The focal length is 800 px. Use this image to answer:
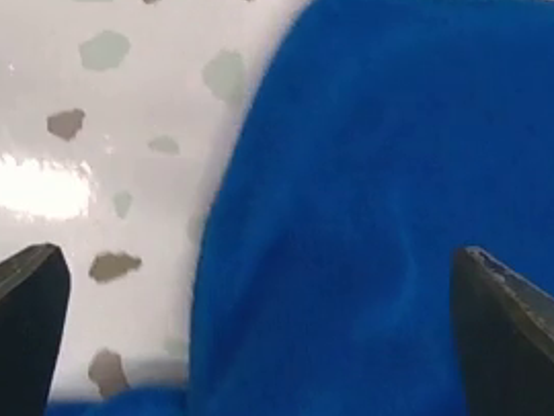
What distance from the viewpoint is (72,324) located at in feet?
0.81

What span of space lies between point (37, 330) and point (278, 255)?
0.361ft

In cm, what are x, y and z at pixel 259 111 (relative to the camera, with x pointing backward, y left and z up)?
(-23.0, 0.5, 2.8)

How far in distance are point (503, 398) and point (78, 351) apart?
6.40 inches

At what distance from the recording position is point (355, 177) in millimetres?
234

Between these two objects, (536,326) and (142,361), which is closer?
(536,326)

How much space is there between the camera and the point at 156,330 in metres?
0.25

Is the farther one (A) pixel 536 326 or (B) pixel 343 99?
(B) pixel 343 99

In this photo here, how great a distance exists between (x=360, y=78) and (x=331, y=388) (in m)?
0.09

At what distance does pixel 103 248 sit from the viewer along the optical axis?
0.786ft

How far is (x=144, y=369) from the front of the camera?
9.89 inches

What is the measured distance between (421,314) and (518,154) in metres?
0.06

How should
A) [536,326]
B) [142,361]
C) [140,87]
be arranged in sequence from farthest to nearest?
[142,361], [140,87], [536,326]

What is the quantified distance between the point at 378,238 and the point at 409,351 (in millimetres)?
36

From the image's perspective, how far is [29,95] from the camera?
0.740ft

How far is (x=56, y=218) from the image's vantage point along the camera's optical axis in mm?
236

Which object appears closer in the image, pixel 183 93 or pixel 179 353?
pixel 183 93

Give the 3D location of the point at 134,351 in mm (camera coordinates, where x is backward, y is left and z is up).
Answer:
(-249, 43, -43)

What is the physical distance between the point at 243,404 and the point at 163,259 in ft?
0.16

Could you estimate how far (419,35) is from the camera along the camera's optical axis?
226 millimetres

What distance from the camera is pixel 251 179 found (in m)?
0.23

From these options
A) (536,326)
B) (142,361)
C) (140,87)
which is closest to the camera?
(536,326)

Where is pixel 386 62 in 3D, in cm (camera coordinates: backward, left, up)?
(-22.7, -3.2, 4.2)
